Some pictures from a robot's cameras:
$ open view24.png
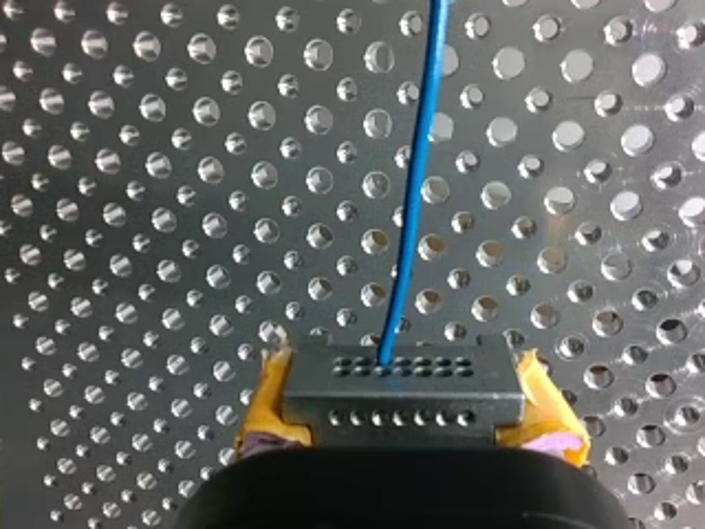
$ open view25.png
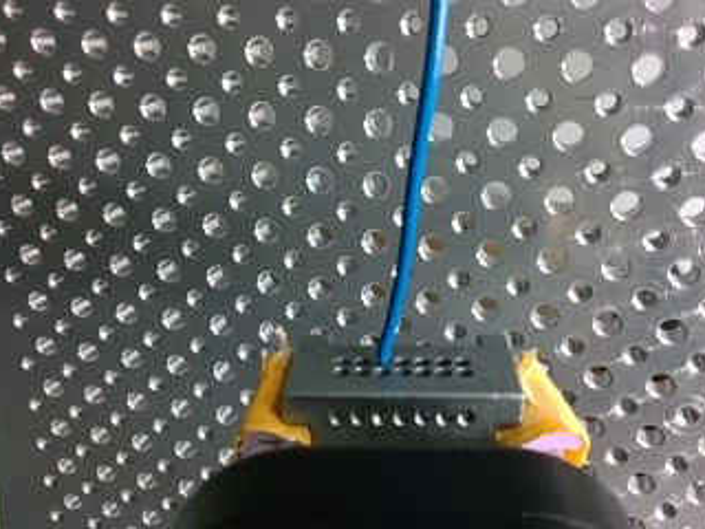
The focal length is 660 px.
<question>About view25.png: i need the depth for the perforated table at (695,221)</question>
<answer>Somewhere near 199 millimetres.</answer>
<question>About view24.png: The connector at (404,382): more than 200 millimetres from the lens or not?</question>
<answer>nope</answer>
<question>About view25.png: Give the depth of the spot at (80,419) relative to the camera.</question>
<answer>Roughly 294 millimetres.</answer>
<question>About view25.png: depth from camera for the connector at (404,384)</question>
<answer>Depth: 122 millimetres.</answer>
